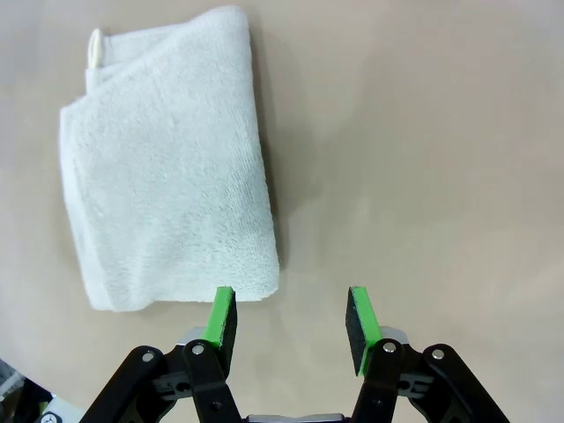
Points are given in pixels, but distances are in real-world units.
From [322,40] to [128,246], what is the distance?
0.210m

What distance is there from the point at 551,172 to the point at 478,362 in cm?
17.4

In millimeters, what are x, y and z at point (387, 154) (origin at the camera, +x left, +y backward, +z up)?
(-68, -201, 42)

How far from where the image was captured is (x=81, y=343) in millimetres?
297

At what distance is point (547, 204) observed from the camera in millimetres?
188

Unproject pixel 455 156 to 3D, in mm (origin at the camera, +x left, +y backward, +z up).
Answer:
(-116, -194, 42)

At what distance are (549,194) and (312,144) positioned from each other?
7.49 inches

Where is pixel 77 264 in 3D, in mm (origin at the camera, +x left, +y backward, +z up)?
(202, -267, -45)

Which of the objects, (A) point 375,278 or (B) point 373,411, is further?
(A) point 375,278

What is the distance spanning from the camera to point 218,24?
18.3cm

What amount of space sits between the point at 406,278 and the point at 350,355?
3.19 inches

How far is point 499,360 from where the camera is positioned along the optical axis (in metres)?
0.225

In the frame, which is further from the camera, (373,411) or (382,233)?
(382,233)

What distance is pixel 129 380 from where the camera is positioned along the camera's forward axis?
8.2cm

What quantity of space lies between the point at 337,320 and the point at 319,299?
0.023 metres

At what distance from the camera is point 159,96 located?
20.9 cm

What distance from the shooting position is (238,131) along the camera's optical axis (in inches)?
7.80

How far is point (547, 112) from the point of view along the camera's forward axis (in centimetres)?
17.2

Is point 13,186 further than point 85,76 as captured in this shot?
Yes

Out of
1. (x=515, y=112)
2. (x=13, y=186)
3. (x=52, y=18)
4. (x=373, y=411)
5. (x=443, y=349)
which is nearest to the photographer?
(x=373, y=411)

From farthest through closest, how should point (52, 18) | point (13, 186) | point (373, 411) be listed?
point (13, 186)
point (52, 18)
point (373, 411)

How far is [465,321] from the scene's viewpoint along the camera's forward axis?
221 millimetres

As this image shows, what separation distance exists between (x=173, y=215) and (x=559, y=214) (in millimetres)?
302
